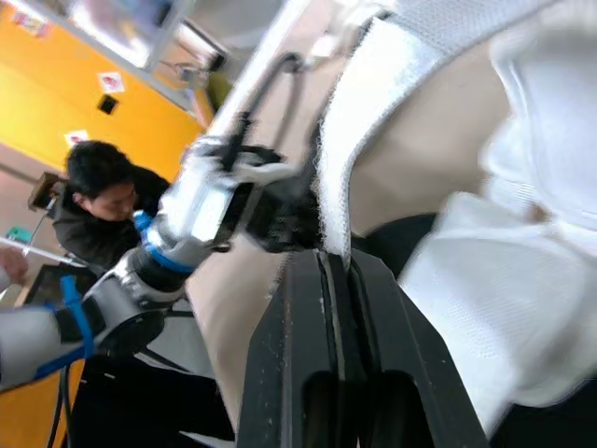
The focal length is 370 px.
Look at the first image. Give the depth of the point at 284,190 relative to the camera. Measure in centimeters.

around 23.3cm

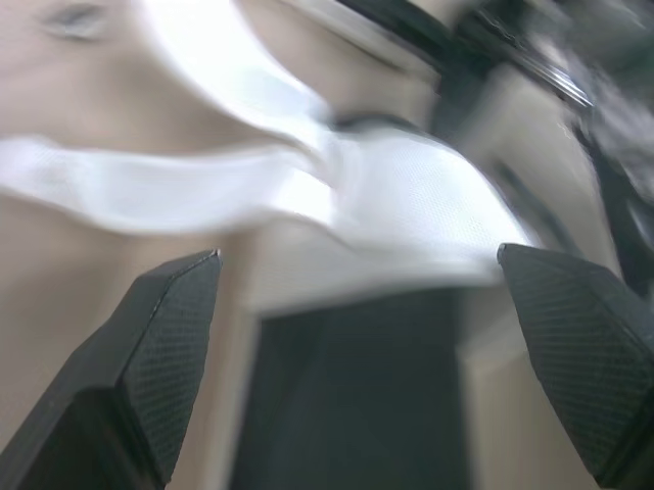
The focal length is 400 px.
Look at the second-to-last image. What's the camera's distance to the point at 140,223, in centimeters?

around 33.7cm

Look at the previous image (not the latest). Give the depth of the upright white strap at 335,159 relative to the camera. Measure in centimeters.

around 7.8cm

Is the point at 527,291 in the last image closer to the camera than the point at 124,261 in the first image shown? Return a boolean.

true

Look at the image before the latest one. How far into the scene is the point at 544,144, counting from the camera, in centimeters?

around 16.4cm

